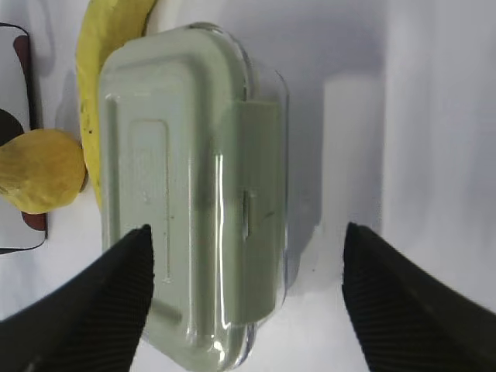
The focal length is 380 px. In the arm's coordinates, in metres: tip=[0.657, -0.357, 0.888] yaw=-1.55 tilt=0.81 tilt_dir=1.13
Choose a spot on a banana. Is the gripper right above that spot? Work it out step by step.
Banana: at (112, 22)
Where the gripper would land: (347, 216)
Offset right in the picture ≈ -0.155 m
Offset up in the picture ≈ 0.108 m
Picture right, in the arm's axes = (cos(yaw), sin(yaw)) = (cos(-1.55), sin(-1.55)) = (0.021, -1.000)
Picture up, in the arm's axes = (-sin(yaw), cos(yaw)) = (1.000, 0.021)
Move = offset right × picture right + offset up × picture up = -0.155 × (0.021, -1.000) + 0.108 × (1.000, 0.021) = (0.105, 0.157) m
Goal = tip + move = (0.657, -0.357) + (0.105, 0.157) = (0.762, -0.200) m
Distance to move = √(0.105² + 0.157²) = 0.189 m
Lined up (within 0.02 m)? 0.189 ≥ 0.02, so no
